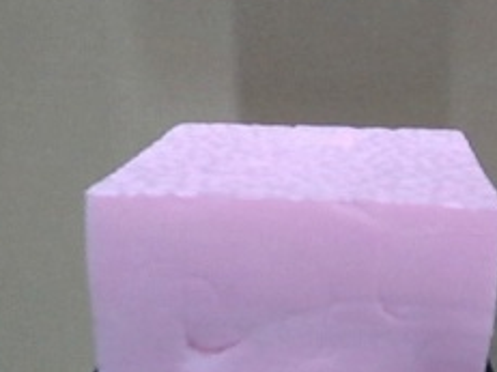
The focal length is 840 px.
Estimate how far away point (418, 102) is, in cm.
24.1
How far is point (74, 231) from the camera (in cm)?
24.9
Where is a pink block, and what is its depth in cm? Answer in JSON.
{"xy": [295, 280], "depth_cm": 11.9}
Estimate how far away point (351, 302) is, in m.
0.12
